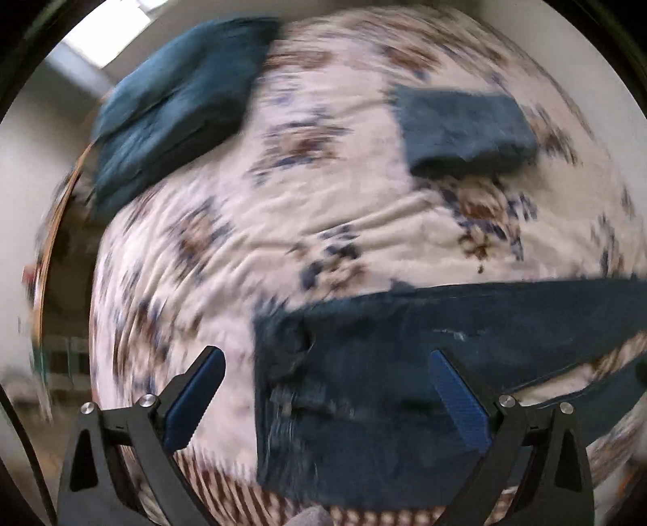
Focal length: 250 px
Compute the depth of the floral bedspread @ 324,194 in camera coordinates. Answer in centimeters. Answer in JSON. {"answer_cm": 41.2}
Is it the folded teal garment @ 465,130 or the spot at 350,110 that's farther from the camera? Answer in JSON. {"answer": "spot at 350,110"}
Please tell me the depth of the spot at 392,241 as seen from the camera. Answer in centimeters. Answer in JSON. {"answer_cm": 36.3}
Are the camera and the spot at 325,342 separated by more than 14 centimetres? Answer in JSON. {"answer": true}
